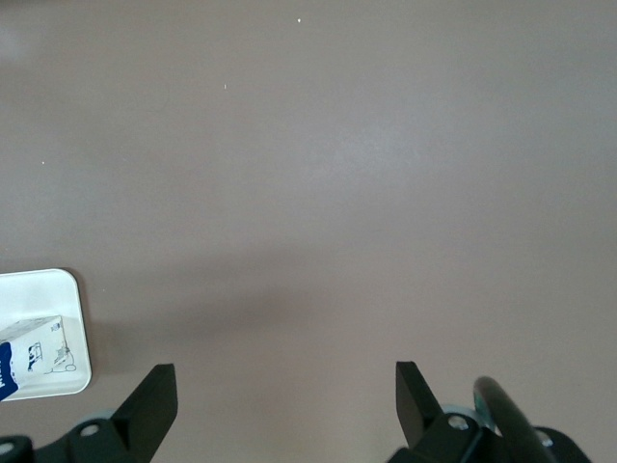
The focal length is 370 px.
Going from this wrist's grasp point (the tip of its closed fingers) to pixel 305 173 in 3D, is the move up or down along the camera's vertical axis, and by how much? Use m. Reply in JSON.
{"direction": "up", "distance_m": 0.158}

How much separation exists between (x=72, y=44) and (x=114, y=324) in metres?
0.463

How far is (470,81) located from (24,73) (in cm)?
72.0

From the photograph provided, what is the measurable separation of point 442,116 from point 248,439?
25.50 inches

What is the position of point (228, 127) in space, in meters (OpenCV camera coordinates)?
(-0.134, -0.171, 0.605)

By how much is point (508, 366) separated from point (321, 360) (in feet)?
1.075

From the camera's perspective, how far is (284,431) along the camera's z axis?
0.658m

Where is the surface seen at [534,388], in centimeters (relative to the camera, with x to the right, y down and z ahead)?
(39.5, 27.4, 65.2)

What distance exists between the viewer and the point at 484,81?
0.599 meters

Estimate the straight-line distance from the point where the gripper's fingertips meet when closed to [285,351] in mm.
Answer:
501

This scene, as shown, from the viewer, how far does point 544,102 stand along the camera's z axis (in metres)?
0.603

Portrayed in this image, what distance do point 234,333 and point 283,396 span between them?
14.3 cm

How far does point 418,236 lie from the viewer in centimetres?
62.4

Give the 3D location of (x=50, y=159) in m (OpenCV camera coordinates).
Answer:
(-0.429, -0.121, 0.609)

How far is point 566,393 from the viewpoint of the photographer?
653 millimetres

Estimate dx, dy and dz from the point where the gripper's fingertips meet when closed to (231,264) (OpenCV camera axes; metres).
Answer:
(-0.122, -0.006, 0.464)

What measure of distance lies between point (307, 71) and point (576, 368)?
2.259ft

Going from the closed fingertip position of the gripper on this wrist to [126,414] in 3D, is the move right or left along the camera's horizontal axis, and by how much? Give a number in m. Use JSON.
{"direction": "left", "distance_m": 0.046}

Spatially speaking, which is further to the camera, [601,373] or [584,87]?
[601,373]

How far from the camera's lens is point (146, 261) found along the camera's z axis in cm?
62.6

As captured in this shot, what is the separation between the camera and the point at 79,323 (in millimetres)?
630

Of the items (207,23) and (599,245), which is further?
(599,245)

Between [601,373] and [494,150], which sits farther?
[601,373]

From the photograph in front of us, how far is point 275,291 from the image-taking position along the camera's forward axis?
632 mm

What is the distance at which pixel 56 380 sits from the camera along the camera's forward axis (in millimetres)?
638
